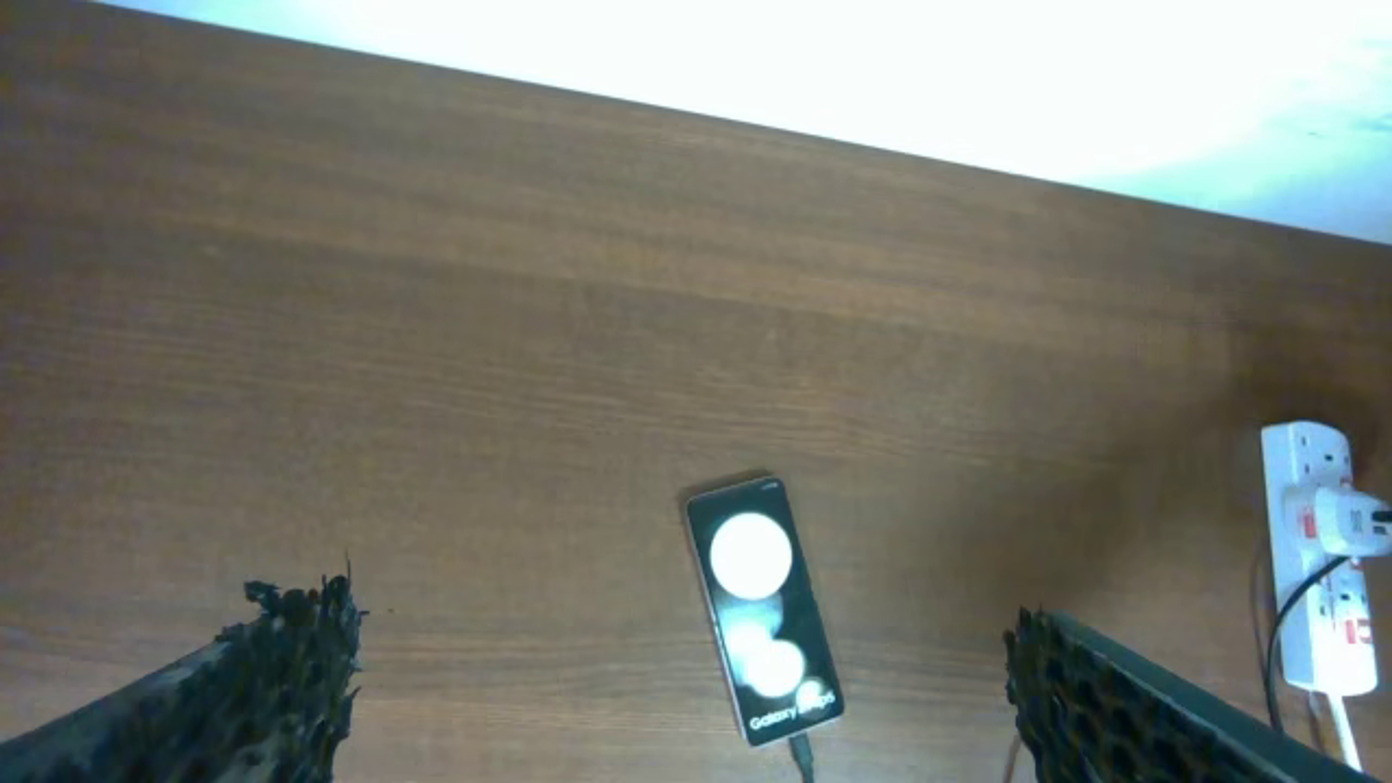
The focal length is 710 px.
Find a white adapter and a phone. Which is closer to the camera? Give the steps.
White adapter: at (1316, 510), depth ≈ 52.4 cm
Phone: at (766, 618), depth ≈ 46.9 cm
Depths: 46.9 < 52.4
Closer to the camera: phone
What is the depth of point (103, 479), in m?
0.413
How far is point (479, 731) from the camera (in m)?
0.426
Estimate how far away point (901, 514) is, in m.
0.509
